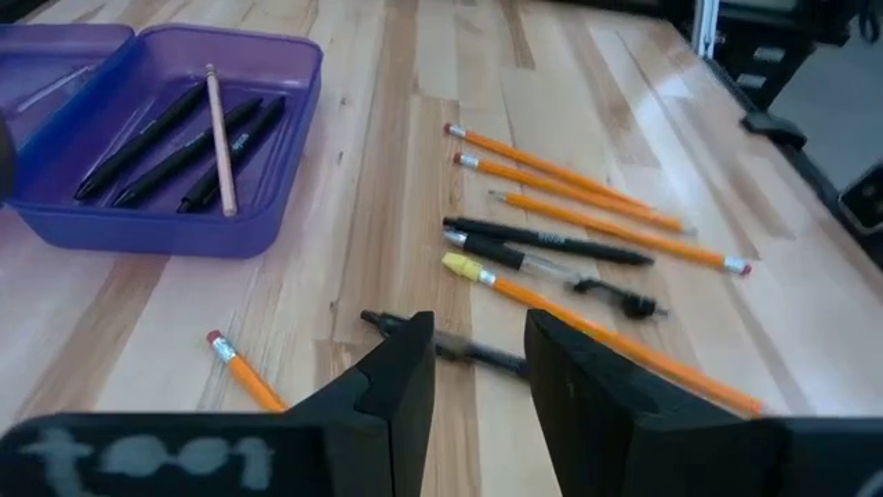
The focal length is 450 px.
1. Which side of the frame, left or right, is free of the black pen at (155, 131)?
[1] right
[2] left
1
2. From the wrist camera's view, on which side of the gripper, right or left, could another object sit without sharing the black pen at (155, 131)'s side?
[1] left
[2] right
2
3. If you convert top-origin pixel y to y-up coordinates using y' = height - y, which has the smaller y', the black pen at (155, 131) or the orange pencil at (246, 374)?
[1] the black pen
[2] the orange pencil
2
